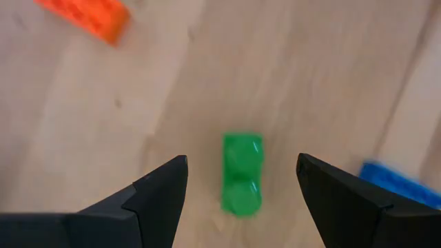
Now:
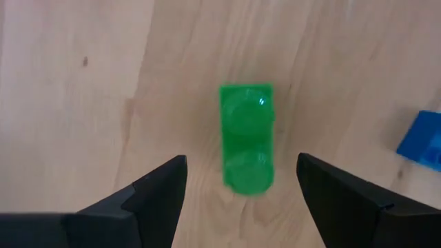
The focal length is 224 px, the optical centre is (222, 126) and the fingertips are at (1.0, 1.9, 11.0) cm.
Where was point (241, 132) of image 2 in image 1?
[240, 168]
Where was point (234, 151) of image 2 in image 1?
[233, 183]
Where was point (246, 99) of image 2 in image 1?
[245, 145]
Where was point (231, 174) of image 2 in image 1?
[230, 200]
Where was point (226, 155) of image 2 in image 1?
[225, 186]
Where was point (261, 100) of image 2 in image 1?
[255, 147]
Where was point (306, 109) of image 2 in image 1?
[285, 156]
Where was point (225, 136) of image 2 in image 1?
[226, 171]
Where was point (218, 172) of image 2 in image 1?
[217, 201]
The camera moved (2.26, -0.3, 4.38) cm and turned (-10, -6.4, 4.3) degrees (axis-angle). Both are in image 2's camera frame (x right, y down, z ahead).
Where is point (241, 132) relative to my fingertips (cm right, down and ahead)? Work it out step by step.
In image 1: (240, 168)
Lens distortion: small
Corrected for the turn = (240, 168) rotated by (10, 6.4, -4.3) degrees = (267, 126)
Shift in x = 267 - 241 = 26 px
Pixels from centre = 267 - 222 = 45 px
Depth = (focal length * move right - pixels from centre * move ahead) / shift = (224 * 2.26 - 45 * 4.38) / 26 = (506.24 - 197.1) / 26 = 309.14 / 26 = 11.9 cm
Right of the camera = (x - centre x) * depth / focal length = (241 - 222) * 11.9 / 224 = 1.0 cm
Down from the camera = (y - centre y) * depth / focal length = (132 - 126) * 11.9 / 224 = 0.3 cm
Offset = (right, down, depth) - fingertips = (1.0, 0.3, 11.9) - (1.0, 1.9, 11.0) = (0.0, -1.6, 0.9) cm
Is that point where the fingertips would close? maybe
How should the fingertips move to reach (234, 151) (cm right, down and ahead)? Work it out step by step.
In image 1: (233, 183)
Lens distortion: small
Corrected for the turn = (233, 183) rotated by (10, 6.4, -4.3) degrees = (260, 141)
Shift in x = 260 - 234 = 26 px
Pixels from centre = 260 - 222 = 38 px
Depth = (focal length * move right - pixels from centre * move ahead) / shift = (224 * 2.26 - 38 * 4.38) / 26 = (506.24 - 166.44) / 26 = 339.8 / 26 = 13.1 cm
Right of the camera = (x - centre x) * depth / focal length = (234 - 222) * 13.1 / 224 = 0.7 cm
Down from the camera = (y - centre y) * depth / focal length = (151 - 126) * 13.1 / 224 = 1.5 cm
Offset = (right, down, depth) - fingertips = (0.7, 1.5, 13.1) - (1.0, 1.9, 11.0) = (-0.3, -0.4, 2.1) cm
Is that point where the fingertips would close? no
